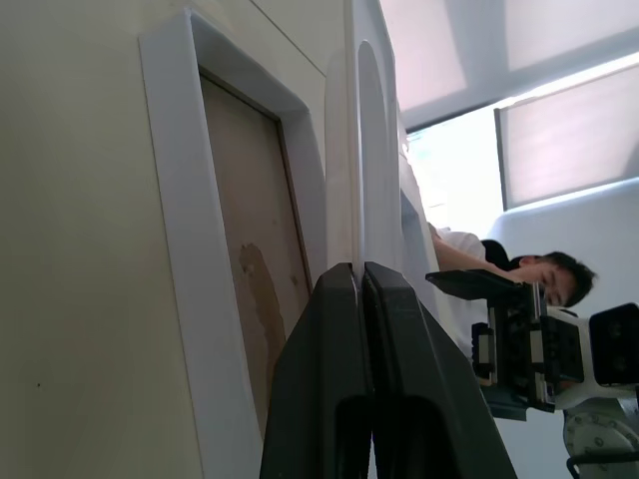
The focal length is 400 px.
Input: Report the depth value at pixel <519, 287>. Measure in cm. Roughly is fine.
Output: 25 centimetres
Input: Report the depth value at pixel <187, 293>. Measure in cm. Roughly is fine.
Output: 13 centimetres
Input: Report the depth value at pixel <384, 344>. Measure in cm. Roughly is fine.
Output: 7 centimetres
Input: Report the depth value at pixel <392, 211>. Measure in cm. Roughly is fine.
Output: 20 centimetres
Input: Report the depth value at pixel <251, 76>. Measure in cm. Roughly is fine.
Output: 19 centimetres
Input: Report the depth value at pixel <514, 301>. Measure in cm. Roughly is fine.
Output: 26 centimetres
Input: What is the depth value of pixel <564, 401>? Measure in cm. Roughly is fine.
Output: 23 centimetres
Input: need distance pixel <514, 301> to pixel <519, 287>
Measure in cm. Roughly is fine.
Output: 1 centimetre
